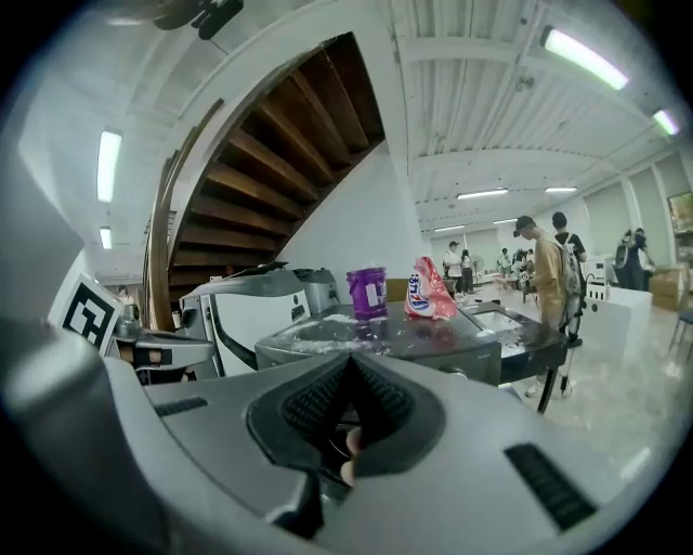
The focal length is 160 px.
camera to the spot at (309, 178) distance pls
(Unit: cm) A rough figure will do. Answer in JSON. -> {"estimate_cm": 154}
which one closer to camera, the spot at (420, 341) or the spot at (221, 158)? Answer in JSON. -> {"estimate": "spot at (420, 341)"}
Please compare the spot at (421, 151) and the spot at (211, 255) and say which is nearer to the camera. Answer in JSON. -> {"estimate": "spot at (211, 255)"}
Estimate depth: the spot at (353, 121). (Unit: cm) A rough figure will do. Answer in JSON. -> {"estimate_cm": 116}
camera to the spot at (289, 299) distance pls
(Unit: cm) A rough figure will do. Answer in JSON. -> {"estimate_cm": 77}
